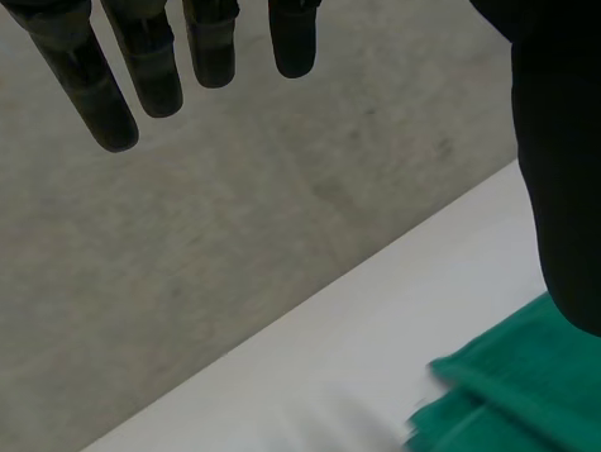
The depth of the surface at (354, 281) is 62.3 cm.
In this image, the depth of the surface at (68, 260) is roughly 58.1 cm.
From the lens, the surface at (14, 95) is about 56.8 cm away.
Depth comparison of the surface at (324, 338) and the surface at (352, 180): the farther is the surface at (352, 180).
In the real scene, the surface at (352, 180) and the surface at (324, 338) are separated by 24.2 cm, point to point.
